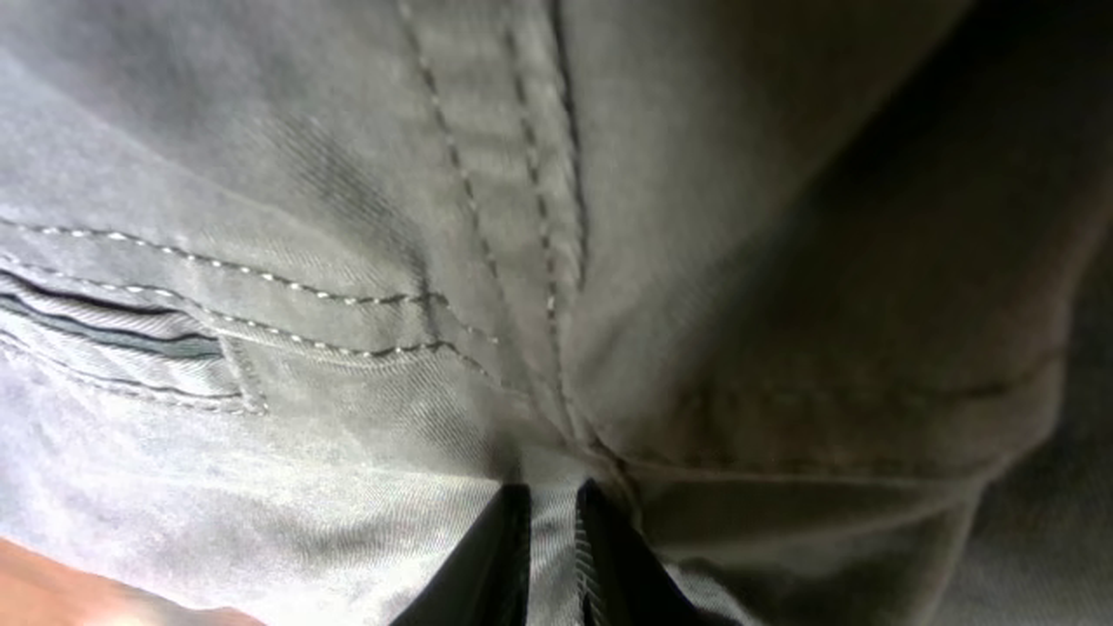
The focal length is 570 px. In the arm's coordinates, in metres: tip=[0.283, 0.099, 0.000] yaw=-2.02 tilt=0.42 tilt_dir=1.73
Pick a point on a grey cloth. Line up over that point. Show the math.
Grey cloth: pixel (654, 246)
Going straight down, the gripper lands at: (562, 489)
Offset right in the picture ≈ 0.010 m
Offset up in the picture ≈ 0.049 m
Picture right, in the arm's axes = (cos(yaw), sin(yaw)) = (cos(-2.02), sin(-2.02)) = (-0.434, -0.901)
Picture up, in the arm's axes = (-sin(yaw), cos(yaw)) = (0.901, -0.434)
Move = offset right × picture right + offset up × picture up = 0.010 × (-0.434, -0.901) + 0.049 × (0.901, -0.434) = (0.040, -0.030) m
Target = tip + move = (0.283, 0.099) + (0.040, -0.030) = (0.323, 0.069) m
Distance to move = √(0.040² + (-0.030)²) = 0.050 m
Lined up already (within 0.02 m)? 0.050 ≥ 0.02, so no
